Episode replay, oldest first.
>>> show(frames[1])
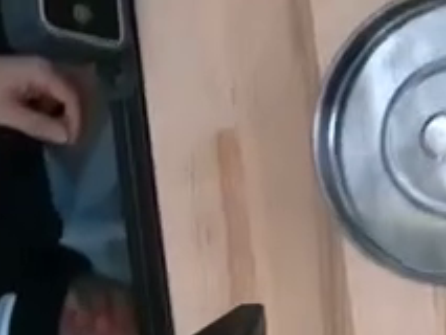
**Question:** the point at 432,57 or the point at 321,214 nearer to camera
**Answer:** point at 432,57

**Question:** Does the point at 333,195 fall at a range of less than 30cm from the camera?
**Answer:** yes

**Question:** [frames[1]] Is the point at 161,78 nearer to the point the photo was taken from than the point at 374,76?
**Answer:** no

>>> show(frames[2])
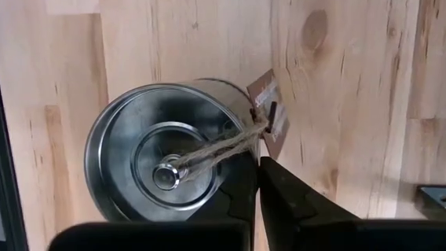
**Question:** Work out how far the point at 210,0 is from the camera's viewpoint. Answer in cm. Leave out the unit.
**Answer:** 17.4

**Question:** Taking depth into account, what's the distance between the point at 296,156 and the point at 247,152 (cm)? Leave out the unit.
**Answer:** 9.3

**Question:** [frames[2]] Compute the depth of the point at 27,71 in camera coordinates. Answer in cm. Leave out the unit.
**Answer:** 20.8

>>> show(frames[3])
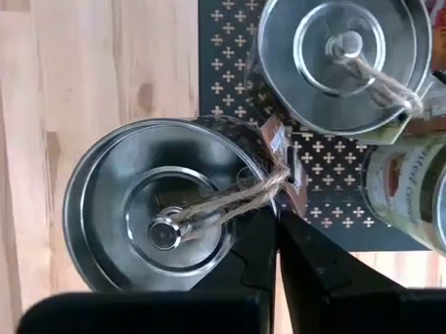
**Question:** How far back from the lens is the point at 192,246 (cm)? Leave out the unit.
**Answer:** 11.4

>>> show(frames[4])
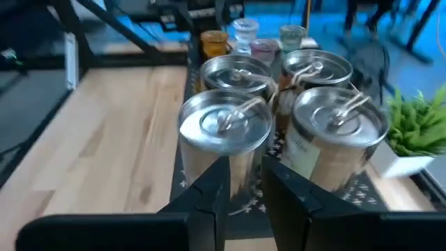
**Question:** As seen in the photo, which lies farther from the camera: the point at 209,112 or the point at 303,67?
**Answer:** point at 303,67

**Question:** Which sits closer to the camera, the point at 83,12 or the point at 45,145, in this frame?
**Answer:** point at 45,145

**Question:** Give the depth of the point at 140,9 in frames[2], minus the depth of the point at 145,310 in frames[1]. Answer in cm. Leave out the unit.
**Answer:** -15.9

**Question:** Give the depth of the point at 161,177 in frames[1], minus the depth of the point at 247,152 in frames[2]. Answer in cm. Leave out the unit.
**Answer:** 23.2

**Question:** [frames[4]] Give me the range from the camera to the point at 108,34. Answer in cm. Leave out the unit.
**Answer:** 80.4

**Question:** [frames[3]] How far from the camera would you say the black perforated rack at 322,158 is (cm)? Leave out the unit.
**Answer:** 22.5

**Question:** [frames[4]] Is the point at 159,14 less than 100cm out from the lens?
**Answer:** yes

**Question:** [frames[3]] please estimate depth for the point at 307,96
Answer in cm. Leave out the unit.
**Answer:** 13.2

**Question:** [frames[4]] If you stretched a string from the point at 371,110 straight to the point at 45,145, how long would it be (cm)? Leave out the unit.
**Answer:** 55.8

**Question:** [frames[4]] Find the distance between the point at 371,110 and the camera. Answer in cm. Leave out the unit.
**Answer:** 19.5

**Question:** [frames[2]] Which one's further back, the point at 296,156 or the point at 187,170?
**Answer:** point at 296,156

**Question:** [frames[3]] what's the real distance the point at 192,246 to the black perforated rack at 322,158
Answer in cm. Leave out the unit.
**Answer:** 14.3

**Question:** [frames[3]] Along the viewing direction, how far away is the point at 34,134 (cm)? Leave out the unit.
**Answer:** 36.9

